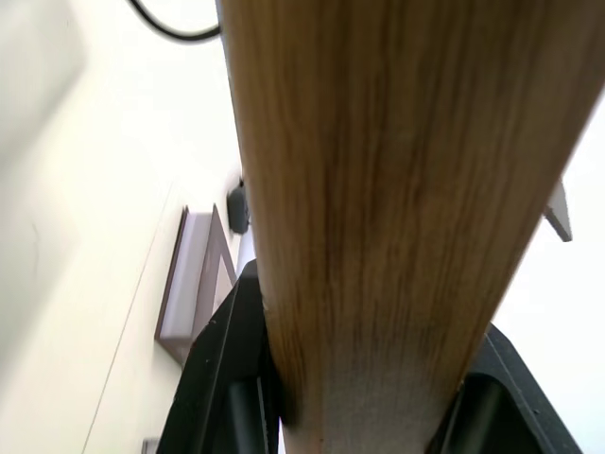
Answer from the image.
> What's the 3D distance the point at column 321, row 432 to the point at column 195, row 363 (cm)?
My estimate is 2.5 cm.
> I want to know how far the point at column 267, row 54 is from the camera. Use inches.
Estimated at 1.6 in.
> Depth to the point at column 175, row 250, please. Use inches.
16.3 in.
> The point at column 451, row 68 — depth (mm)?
38 mm or so.
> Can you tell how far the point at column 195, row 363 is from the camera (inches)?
Depth: 2.4 in.
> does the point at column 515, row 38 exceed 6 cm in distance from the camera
nope
